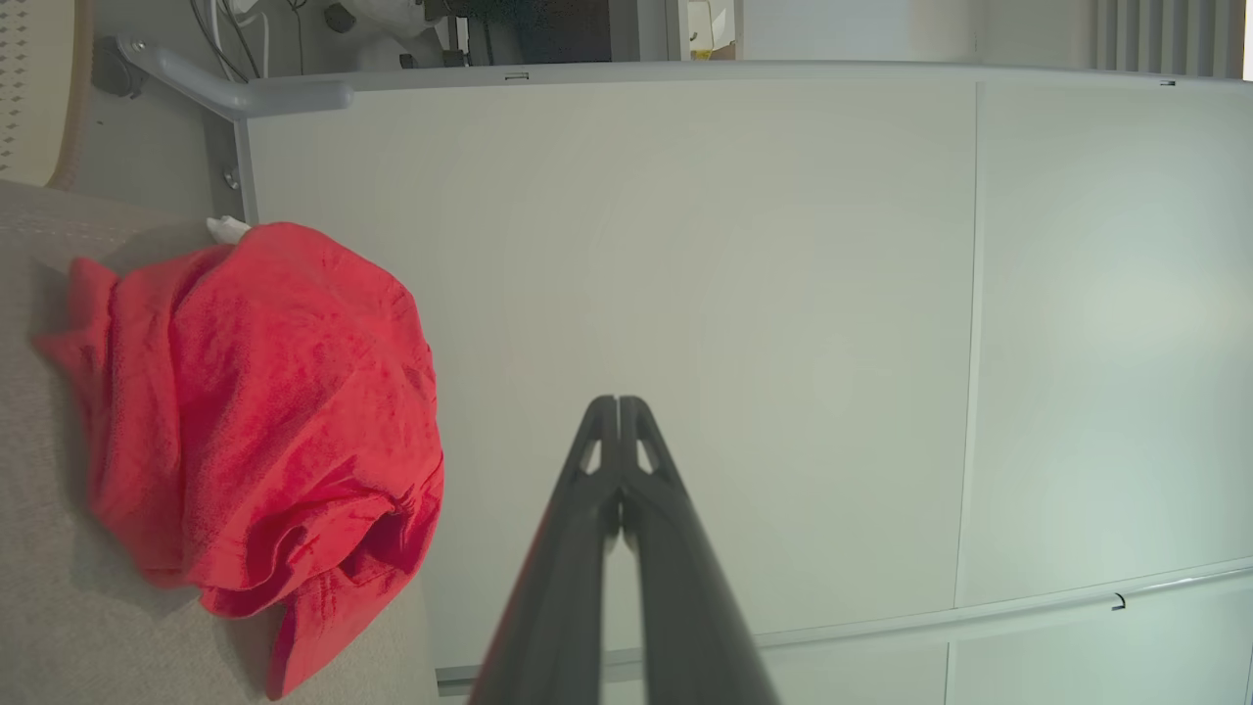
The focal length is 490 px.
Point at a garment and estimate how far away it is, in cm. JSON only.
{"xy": [264, 421], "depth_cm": 19.6}
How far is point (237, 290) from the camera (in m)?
0.20
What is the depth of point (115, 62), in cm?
50.5
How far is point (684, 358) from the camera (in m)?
0.77
